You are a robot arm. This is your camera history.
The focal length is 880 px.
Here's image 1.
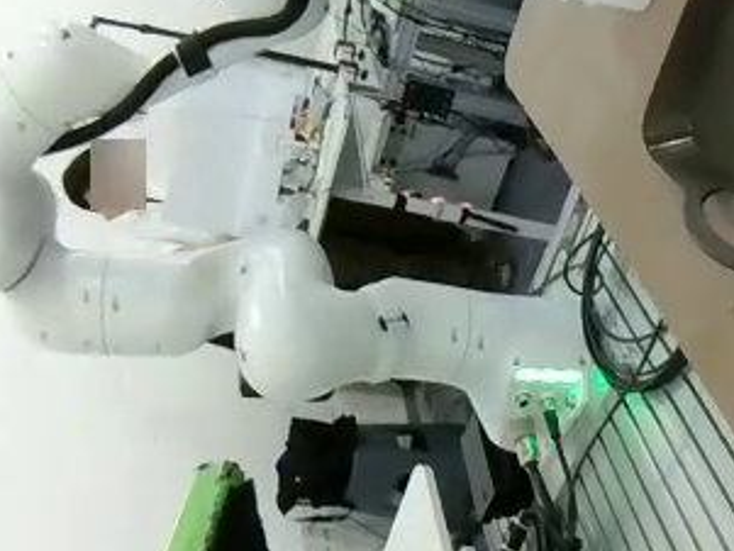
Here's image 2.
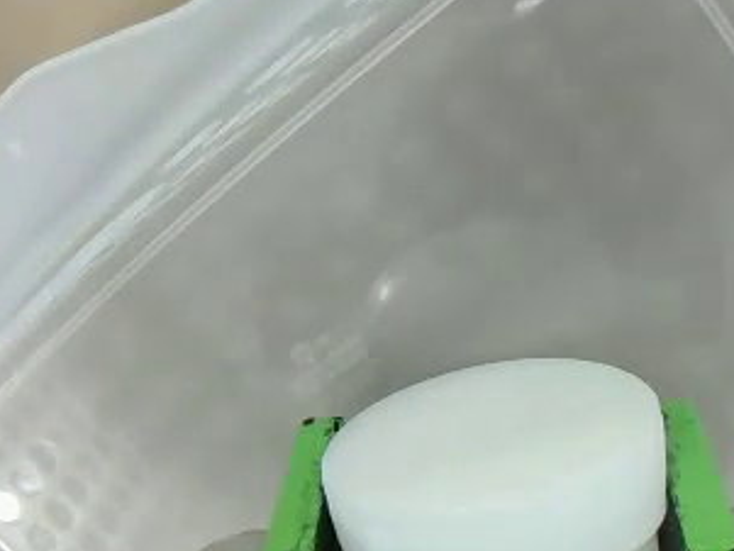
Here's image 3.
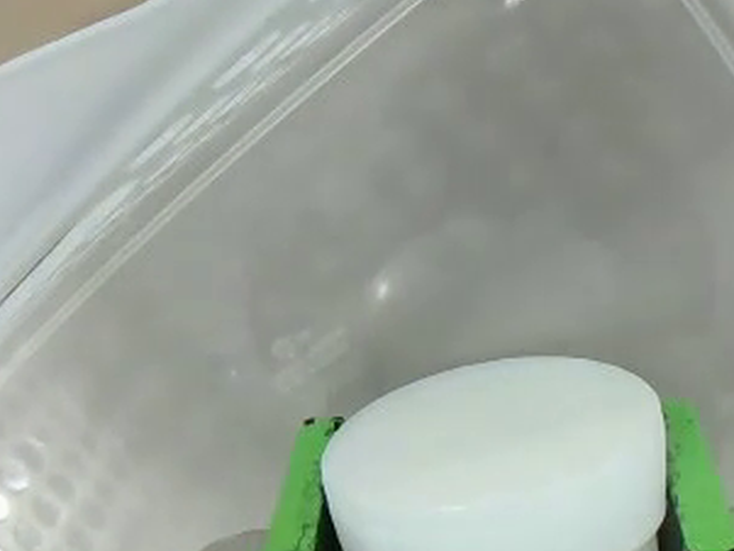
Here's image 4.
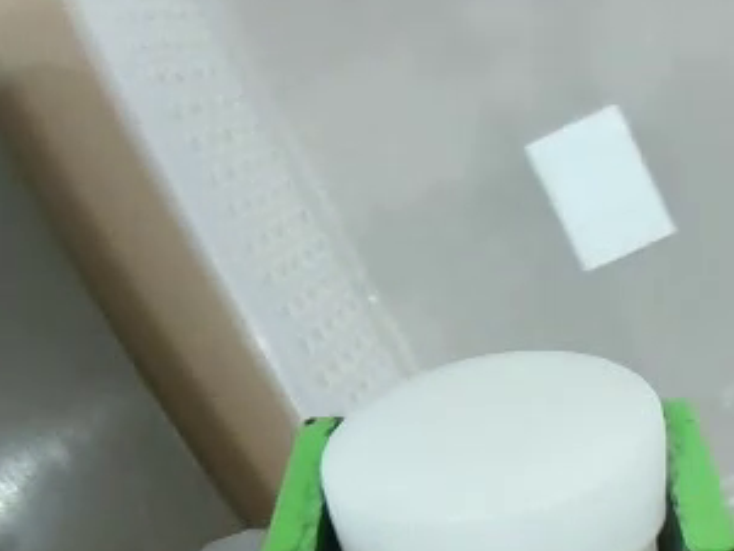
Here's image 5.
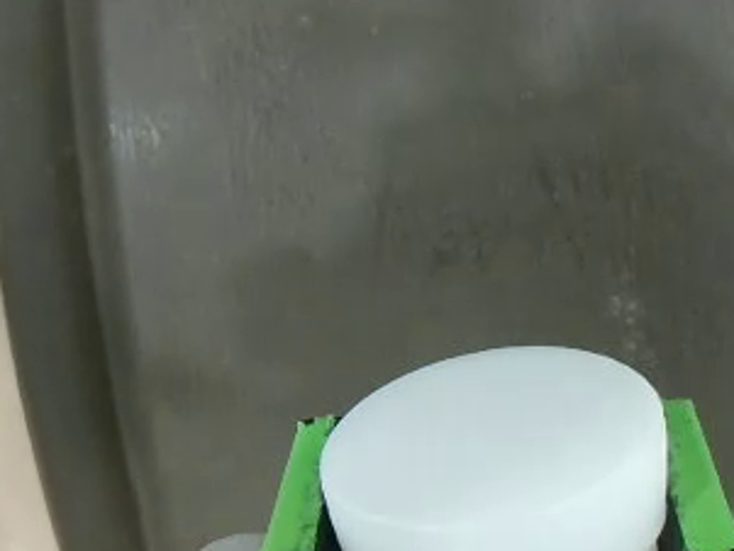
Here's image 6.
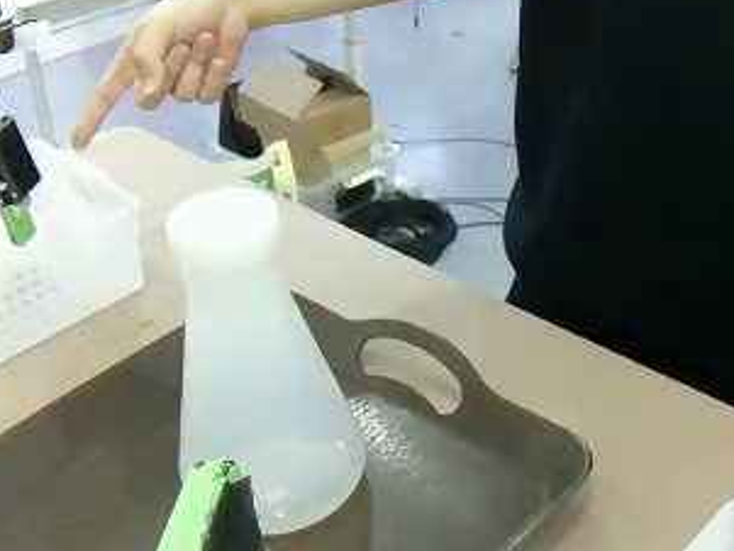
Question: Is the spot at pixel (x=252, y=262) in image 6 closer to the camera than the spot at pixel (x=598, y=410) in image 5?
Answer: Nope

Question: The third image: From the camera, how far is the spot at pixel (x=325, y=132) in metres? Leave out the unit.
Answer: 0.14

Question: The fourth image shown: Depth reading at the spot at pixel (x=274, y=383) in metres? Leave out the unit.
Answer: 0.35

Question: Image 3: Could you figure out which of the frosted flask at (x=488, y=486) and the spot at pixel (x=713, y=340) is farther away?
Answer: spot at pixel (x=713, y=340)

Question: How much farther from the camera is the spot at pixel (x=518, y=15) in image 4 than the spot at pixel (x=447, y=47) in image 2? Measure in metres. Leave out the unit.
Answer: 0.16

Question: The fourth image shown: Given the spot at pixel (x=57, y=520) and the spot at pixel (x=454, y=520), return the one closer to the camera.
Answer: spot at pixel (x=454, y=520)

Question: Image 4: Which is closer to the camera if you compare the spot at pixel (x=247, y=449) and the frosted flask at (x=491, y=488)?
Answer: frosted flask at (x=491, y=488)

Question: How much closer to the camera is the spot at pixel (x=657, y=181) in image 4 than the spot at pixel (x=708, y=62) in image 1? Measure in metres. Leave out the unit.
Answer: 0.26

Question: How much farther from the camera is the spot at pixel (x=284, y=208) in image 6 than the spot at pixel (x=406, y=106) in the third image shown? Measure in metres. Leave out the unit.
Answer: 0.63

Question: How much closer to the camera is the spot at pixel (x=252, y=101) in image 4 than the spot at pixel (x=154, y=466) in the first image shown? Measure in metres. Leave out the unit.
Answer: 3.28

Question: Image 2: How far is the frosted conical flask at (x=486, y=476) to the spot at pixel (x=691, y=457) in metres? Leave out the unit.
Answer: 0.03

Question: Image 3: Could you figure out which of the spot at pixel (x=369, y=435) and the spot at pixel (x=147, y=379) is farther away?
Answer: spot at pixel (x=147, y=379)

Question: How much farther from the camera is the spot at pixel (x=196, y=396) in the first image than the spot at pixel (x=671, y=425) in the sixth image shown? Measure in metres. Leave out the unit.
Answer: 3.46

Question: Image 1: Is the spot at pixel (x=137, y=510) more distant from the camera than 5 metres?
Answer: Nope

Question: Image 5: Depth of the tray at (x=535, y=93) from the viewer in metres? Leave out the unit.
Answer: 0.22

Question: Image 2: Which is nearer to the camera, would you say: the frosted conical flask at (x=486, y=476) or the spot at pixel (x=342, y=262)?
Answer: frosted conical flask at (x=486, y=476)

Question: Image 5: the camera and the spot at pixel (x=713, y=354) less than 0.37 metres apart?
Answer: Yep

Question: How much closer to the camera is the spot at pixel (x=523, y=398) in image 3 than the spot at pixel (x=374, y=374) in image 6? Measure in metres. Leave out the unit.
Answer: 0.43

